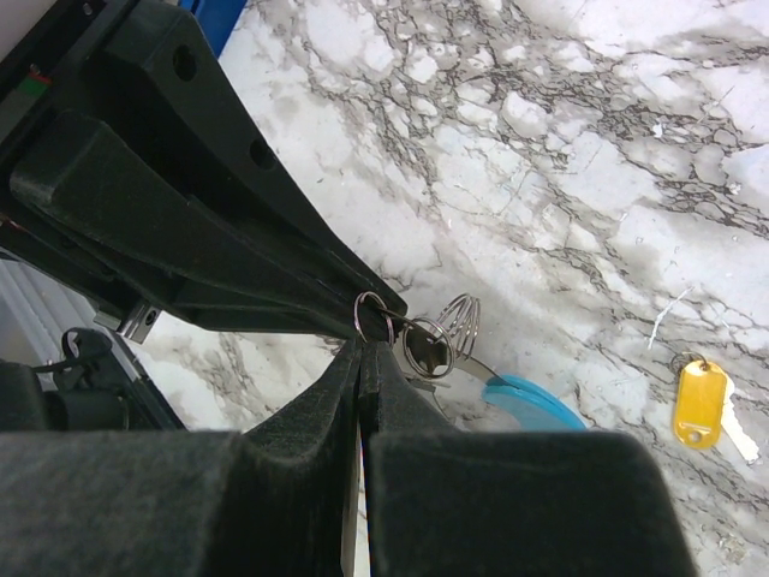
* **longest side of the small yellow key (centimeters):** 4.8
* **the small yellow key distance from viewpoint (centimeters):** 25.7
